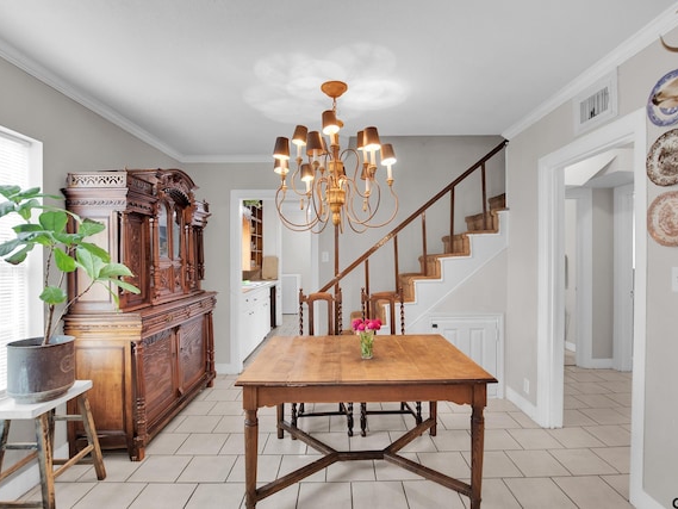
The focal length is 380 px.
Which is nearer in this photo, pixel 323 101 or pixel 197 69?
pixel 197 69

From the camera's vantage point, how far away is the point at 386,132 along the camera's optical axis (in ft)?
12.2

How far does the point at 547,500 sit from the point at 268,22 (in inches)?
119

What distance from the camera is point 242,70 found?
248 centimetres

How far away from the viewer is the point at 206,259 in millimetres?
4563

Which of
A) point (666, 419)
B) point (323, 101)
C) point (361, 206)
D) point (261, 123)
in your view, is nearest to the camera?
point (666, 419)

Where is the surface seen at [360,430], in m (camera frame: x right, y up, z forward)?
(0.17, -1.40, 2.99)

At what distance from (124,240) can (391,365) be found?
6.61ft

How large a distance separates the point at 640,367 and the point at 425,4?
223cm

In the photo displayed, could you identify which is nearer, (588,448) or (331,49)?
(331,49)

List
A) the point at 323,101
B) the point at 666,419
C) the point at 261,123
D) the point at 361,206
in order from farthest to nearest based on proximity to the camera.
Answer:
the point at 361,206
the point at 261,123
the point at 323,101
the point at 666,419

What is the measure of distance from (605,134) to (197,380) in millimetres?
3961

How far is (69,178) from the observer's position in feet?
8.74

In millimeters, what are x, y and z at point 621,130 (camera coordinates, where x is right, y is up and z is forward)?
(1692, 742, 2206)

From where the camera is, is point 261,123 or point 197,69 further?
point 261,123

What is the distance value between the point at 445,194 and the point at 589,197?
1823mm

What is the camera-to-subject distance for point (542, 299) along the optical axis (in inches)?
120

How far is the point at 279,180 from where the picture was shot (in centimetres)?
450

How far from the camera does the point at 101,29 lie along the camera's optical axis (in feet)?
6.67

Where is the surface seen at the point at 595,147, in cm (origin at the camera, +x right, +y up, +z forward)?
(171, 71, 246)

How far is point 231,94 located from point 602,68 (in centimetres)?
251

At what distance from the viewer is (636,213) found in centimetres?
208

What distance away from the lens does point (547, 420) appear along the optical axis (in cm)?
300
